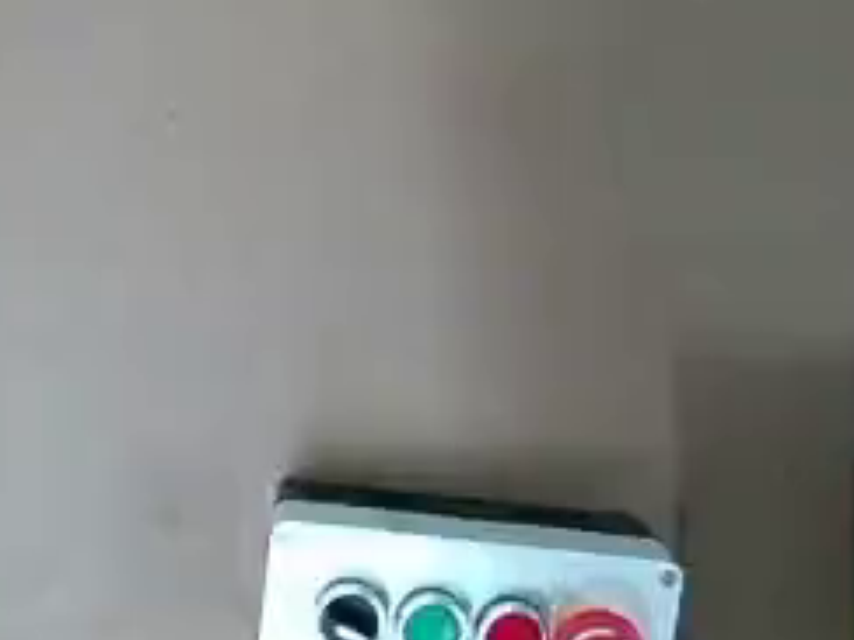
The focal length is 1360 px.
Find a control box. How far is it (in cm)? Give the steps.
Pixel: (404, 596)
Endpoints: (268, 581), (679, 625)
Size in the image = sqrt((679 - 268)**2 + (625 - 581)**2) = 413 px
True size ~ 17.0 cm
Distance = focal length * true size / size in the image = 1360 * 17.0 / 413 = 56.0 cm
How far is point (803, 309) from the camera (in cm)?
60.7
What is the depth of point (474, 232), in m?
0.600
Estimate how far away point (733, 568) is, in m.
0.625
